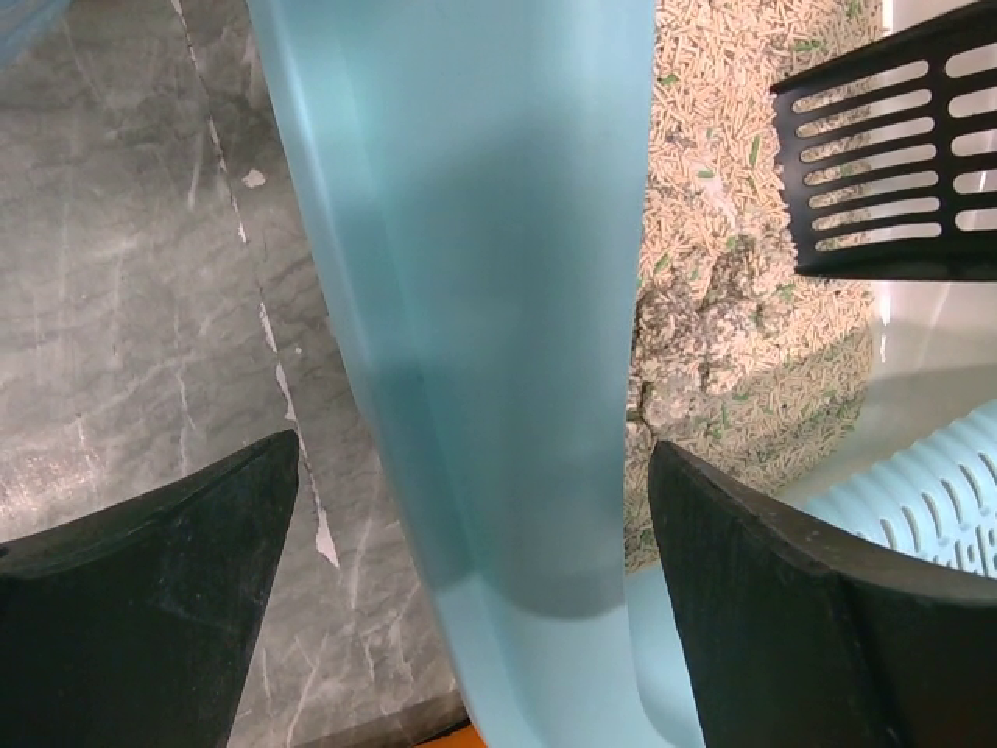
What side-to-side motion aligns the claw with the black slotted scoop at <888, 125>? No need to be exact. Don't use digits.
right by seven inches
how far ahead along the gripper direction is the black slotted scoop at <888, 125>
No need to be exact. Don't use digits.
seven inches
